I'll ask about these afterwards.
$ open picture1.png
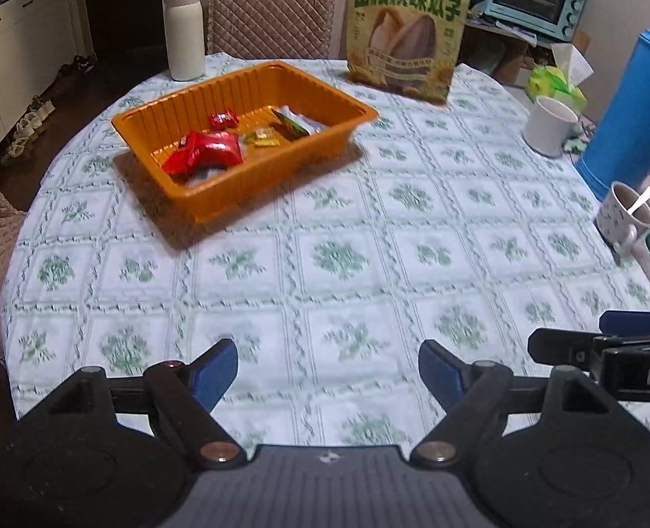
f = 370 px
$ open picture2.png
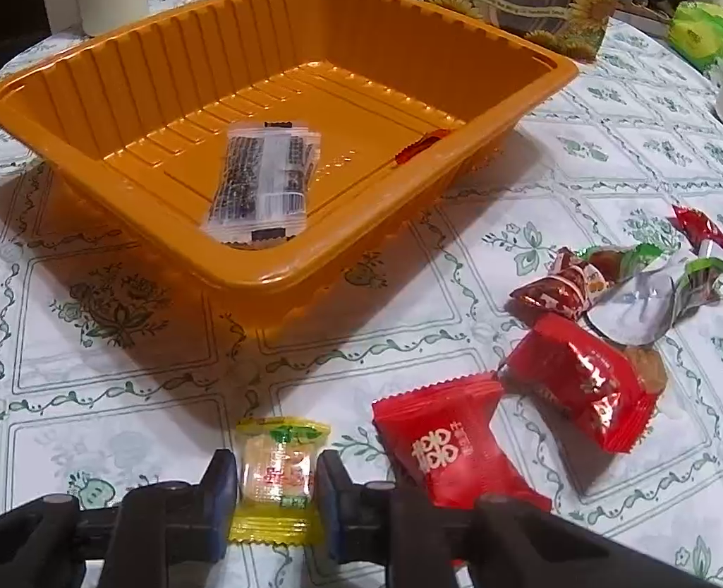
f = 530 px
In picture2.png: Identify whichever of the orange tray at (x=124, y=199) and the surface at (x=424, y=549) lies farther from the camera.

The orange tray at (x=124, y=199)

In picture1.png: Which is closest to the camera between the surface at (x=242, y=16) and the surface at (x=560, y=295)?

The surface at (x=560, y=295)

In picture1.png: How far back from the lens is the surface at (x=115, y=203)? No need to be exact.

379 millimeters

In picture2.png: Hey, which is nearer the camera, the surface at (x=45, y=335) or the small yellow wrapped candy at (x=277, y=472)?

The small yellow wrapped candy at (x=277, y=472)

